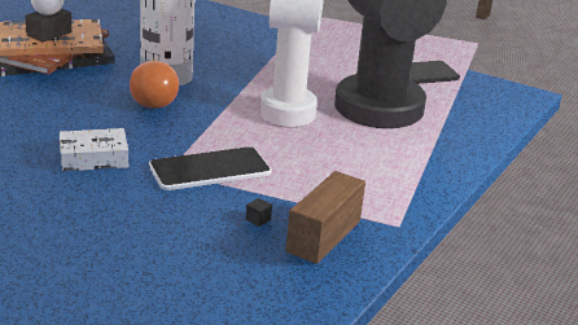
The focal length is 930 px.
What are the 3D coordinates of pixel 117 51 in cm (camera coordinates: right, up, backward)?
(-30.7, 20.0, -165.2)

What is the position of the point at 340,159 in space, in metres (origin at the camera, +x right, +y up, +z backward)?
(0.073, 0.004, -1.361)

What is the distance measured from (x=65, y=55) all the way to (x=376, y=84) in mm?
526

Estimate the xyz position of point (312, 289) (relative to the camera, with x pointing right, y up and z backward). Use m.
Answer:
(0.027, -0.147, -1.087)

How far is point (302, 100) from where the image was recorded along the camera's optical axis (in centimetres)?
144.2

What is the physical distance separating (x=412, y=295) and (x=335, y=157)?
1379 mm

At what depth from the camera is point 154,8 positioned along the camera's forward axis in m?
1.470

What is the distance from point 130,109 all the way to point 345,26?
54.7 centimetres

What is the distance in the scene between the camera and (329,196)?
115.1 centimetres

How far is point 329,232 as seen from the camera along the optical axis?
3.718ft

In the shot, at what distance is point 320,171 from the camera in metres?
1.327

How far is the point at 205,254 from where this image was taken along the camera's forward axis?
1.129 meters

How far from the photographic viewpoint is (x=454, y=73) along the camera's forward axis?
1642 millimetres

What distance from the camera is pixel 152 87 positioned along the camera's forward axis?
1417mm

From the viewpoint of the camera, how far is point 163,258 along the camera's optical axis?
1115mm
